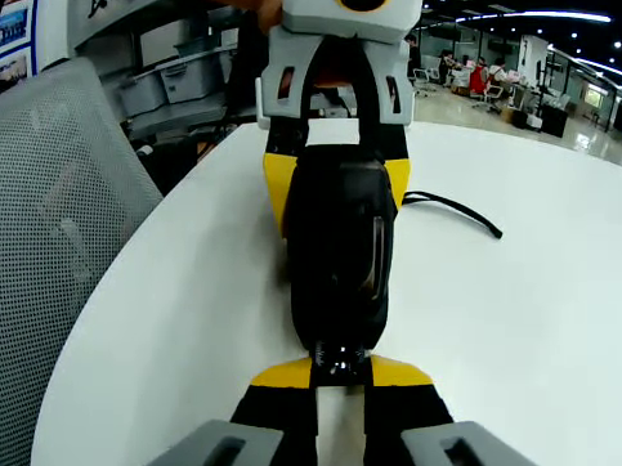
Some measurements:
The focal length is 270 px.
(1) Estimate how far from the lens the case @ (338, 240) is. (Unit: inches)
Solution: 4.2
(2) Give me the range from the camera to the surface at (193, 79). (Unit: inches)
Solution: 43.3
(3) What's the distance between the surface at (504, 407) and the surface at (272, 164) (inches)?
Solution: 7.2
(4) please estimate depth for the surface at (446, 327)
(Unit: inches)
Solution: 5.4
